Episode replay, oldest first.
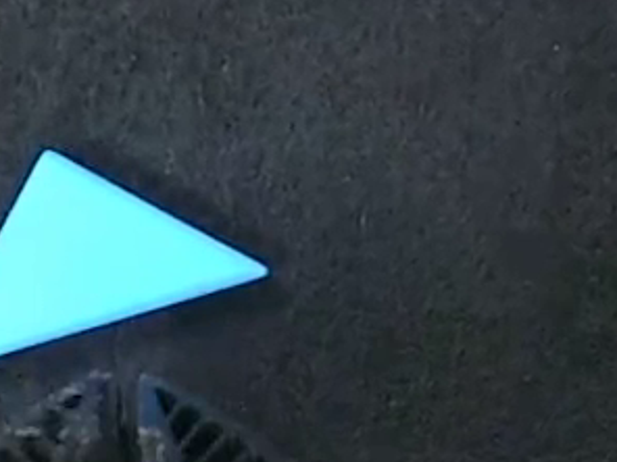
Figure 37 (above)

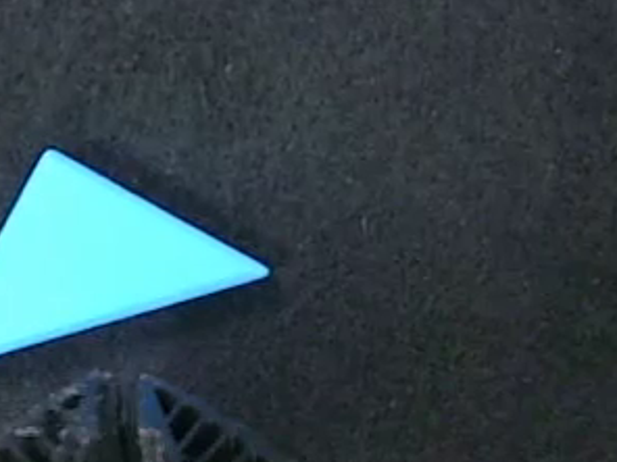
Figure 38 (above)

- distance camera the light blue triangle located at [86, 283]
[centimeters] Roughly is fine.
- About 12 cm.
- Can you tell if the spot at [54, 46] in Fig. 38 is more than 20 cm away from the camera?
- No.
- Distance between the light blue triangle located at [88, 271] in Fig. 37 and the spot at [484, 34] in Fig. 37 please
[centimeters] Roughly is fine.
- About 6 cm.
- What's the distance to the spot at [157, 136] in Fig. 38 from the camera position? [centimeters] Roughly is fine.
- About 13 cm.
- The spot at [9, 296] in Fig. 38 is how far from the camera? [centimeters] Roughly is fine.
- About 12 cm.
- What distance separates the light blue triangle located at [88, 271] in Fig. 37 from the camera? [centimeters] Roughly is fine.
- About 12 cm.
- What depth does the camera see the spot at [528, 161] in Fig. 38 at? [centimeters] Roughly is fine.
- About 14 cm.
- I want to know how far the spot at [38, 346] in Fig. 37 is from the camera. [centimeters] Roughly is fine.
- About 13 cm.
